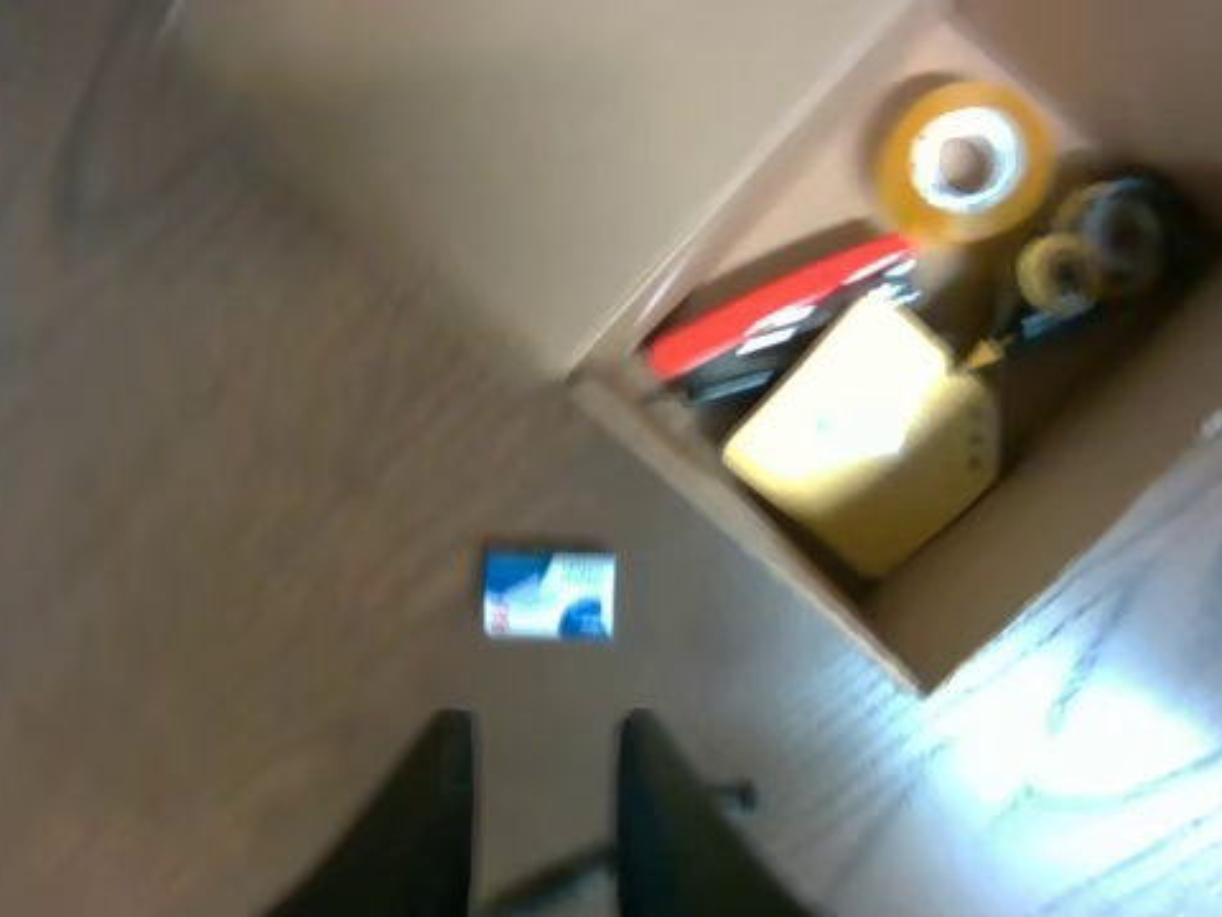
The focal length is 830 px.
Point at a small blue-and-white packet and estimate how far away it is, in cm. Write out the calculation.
Location: (551, 594)
Opposite edges: (482, 590), (614, 590)
Apparent size = 614 − 482 = 132 px
True size ≈ 5.4 cm
Distance = focal length × true size ÷ apparent size = 830 × 5.4 ÷ 132 = 34.0 cm
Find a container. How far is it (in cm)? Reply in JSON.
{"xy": [558, 177], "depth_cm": 23.6}
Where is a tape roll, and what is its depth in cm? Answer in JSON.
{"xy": [961, 156], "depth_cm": 30.0}
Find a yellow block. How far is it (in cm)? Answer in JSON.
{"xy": [866, 436], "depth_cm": 29.8}
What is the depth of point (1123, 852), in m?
0.319
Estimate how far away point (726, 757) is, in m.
0.342
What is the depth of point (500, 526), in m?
0.350
